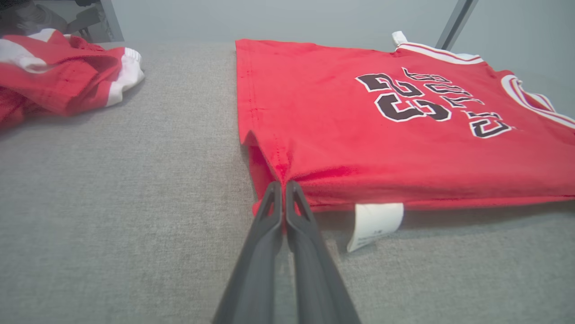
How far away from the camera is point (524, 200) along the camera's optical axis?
0.467 ft

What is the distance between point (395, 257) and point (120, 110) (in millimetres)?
251

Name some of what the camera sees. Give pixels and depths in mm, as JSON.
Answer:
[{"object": "white care label", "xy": [374, 222], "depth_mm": 118}]

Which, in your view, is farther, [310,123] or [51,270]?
[310,123]

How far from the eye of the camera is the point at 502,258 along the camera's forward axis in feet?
0.476

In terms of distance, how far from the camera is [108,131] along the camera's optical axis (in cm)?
18.0

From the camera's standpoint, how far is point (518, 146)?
0.653ft

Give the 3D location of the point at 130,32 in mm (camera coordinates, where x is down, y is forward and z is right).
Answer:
(-336, 582, -420)

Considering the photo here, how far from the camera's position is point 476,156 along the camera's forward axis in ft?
0.584

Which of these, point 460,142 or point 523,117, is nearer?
point 460,142

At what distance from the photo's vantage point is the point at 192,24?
1.928 ft

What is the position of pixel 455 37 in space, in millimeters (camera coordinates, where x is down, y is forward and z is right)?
(-389, 699, 550)

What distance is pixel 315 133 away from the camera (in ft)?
0.598

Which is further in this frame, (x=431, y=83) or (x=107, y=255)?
(x=431, y=83)

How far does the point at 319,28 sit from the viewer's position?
637 millimetres

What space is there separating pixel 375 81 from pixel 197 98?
19.8cm

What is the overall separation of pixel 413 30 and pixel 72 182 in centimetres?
86.1

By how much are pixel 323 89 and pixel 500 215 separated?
0.185 meters
